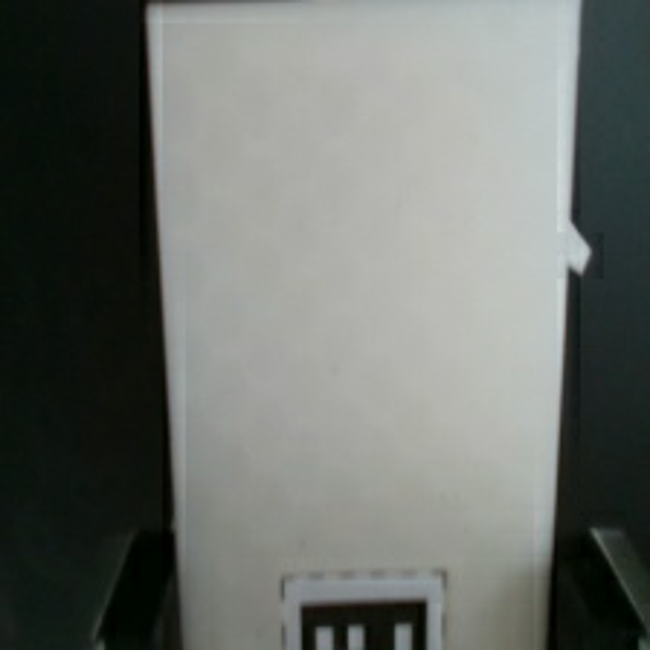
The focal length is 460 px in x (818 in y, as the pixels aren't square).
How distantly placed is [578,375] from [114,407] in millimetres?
254

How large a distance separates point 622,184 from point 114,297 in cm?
26.9

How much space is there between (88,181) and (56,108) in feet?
0.073

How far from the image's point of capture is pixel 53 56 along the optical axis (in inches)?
8.29

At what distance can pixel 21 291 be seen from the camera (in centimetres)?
22.4

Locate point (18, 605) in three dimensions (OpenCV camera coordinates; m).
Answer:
(-0.167, 0.087, 0.246)

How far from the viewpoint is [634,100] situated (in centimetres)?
24.4

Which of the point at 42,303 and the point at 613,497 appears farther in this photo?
the point at 613,497

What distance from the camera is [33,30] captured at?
0.682ft

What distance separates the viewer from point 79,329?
23.0 cm

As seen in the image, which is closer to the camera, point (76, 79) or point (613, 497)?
point (76, 79)

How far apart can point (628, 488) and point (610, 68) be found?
0.139 meters

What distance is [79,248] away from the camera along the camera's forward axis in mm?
224

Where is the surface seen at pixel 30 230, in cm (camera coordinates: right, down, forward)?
(-14.4, -2.4, 22.1)

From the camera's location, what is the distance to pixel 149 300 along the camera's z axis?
23.2 cm

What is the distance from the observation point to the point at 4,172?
21.6 cm

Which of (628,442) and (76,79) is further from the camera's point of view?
(628,442)
